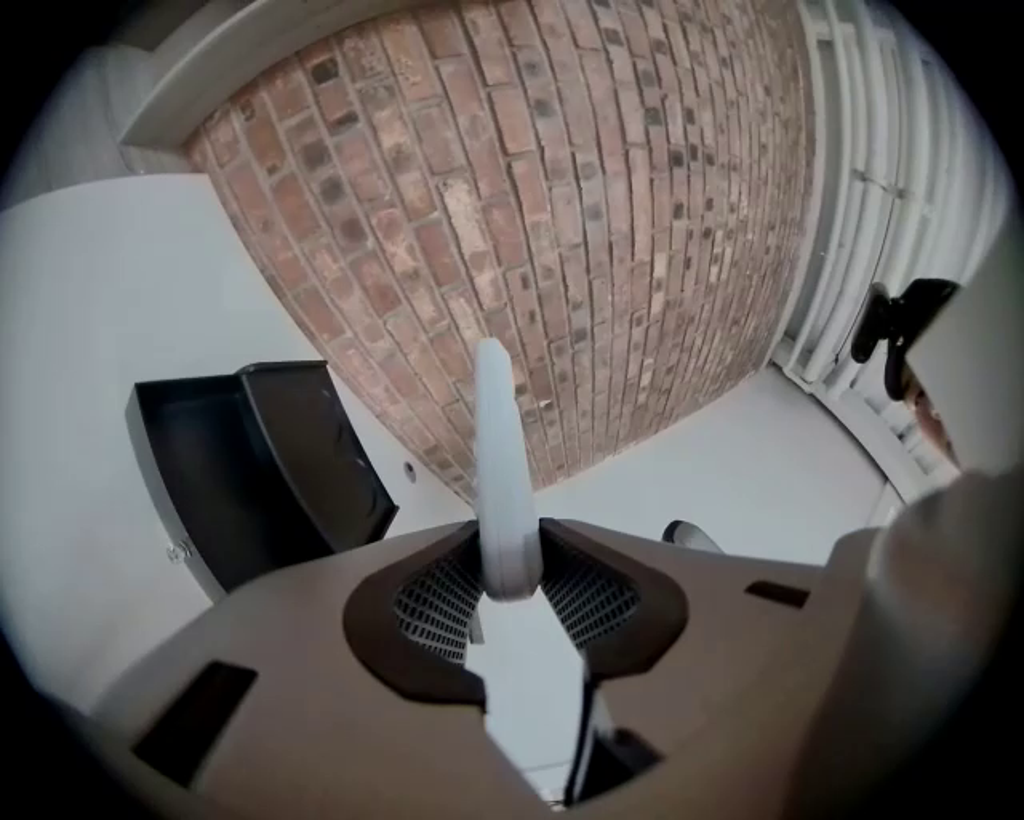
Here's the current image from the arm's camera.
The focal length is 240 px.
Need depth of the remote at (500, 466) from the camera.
10.0 cm
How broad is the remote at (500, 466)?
2.3 cm
